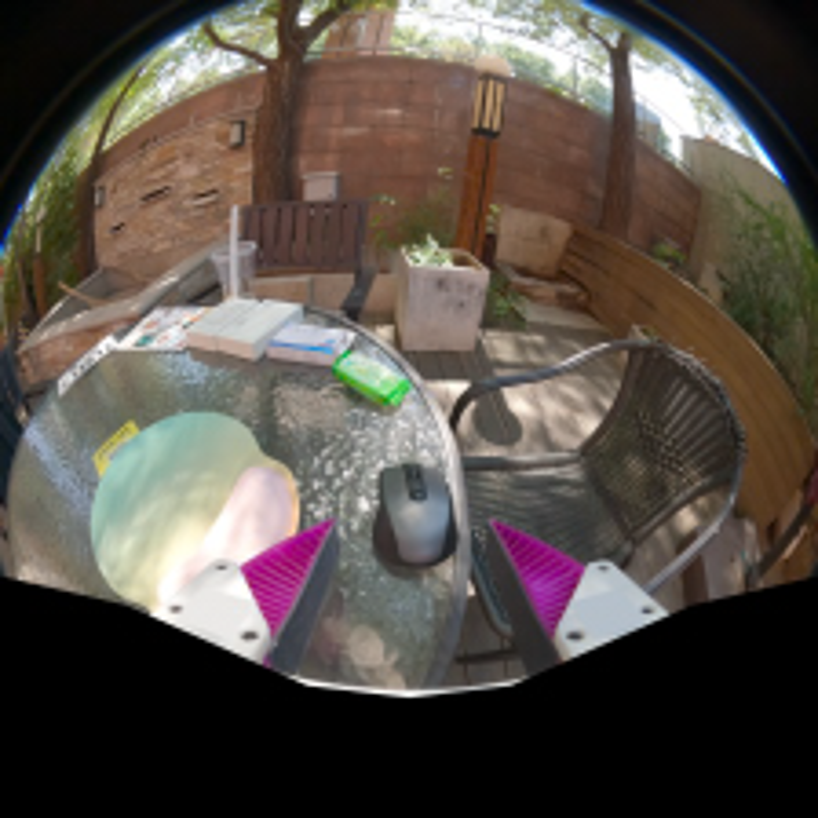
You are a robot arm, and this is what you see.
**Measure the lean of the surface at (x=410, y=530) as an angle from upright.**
71°

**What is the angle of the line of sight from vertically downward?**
48°

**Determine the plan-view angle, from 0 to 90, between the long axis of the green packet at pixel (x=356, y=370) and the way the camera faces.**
60°

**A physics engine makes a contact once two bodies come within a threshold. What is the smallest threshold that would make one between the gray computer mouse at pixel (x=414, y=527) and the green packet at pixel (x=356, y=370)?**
95 mm

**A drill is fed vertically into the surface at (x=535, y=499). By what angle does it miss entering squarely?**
0°

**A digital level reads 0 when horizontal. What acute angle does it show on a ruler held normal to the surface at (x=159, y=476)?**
89°

